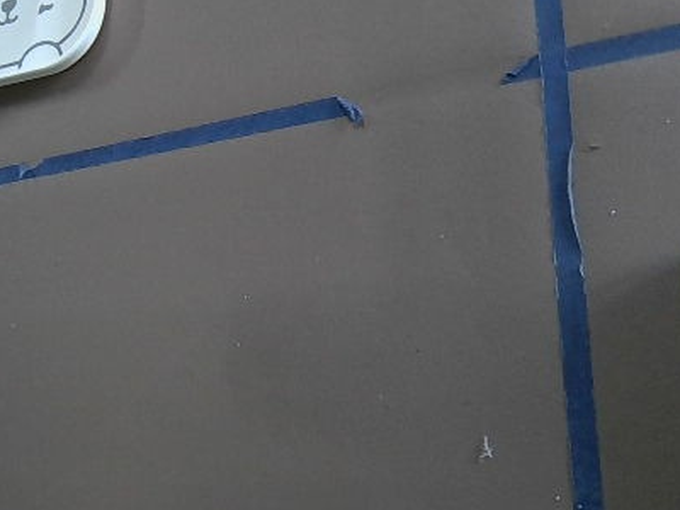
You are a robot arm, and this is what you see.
depth reading for pixel column 325, row 155 ... 13.7 inches
front-most of pixel column 247, row 388, pixel column 585, row 410 ... Pixel column 585, row 410
camera-to-pixel column 437, row 366 distance ... 12.2 inches
pixel column 502, row 311 depth estimate ... 12.0 inches
distance between pixel column 325, row 243 and pixel column 585, row 410 ... 4.8 inches
